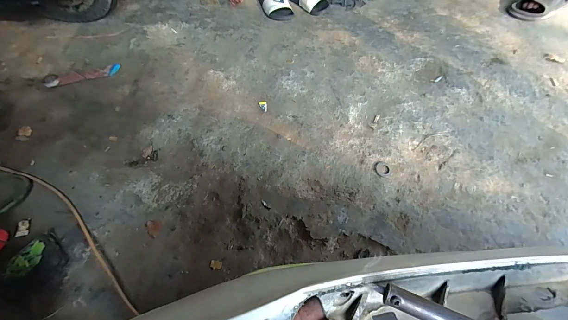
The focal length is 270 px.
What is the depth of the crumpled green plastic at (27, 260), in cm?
60.9
